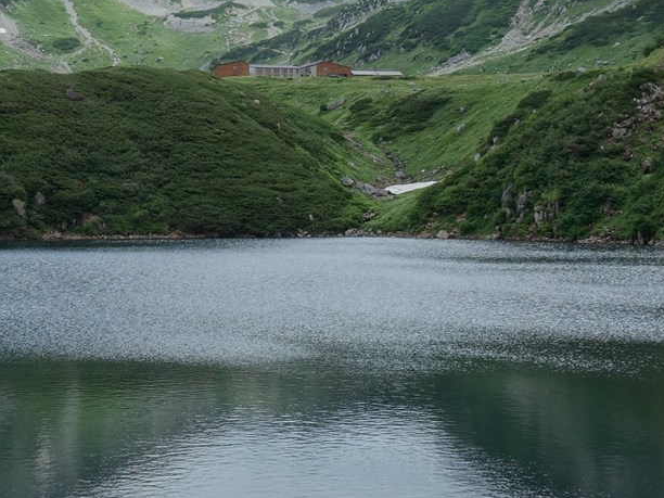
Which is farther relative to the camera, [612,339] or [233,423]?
[612,339]

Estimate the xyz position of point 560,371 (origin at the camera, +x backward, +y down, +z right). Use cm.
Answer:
(-6624, 745, 1337)

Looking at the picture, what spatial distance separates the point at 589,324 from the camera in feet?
273

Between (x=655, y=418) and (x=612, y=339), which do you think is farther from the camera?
(x=612, y=339)

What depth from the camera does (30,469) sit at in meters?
40.9

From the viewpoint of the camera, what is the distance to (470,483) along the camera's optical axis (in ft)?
141

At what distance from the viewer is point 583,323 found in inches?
3295

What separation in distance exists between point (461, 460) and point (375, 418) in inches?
287

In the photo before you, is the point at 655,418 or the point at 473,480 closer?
the point at 473,480

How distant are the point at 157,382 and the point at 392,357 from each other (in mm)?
17068

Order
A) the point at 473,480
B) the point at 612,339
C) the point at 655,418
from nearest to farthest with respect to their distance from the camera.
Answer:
the point at 473,480
the point at 655,418
the point at 612,339

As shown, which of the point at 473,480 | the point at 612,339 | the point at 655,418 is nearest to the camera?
the point at 473,480

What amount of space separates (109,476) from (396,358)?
101 ft

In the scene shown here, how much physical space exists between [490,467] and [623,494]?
528cm

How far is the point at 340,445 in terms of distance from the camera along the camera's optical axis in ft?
156

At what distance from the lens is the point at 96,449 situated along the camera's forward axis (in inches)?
1748

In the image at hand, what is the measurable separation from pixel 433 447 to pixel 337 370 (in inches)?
657

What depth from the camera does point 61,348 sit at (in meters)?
68.1

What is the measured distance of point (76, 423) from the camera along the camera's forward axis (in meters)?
48.7

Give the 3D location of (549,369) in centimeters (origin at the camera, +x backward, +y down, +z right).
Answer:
(-6676, 740, 1286)

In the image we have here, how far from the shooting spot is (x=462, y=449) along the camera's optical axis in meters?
48.1

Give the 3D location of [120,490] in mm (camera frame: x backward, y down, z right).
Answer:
(-39133, 9596, -8307)

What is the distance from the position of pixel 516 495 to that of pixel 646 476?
6286 millimetres
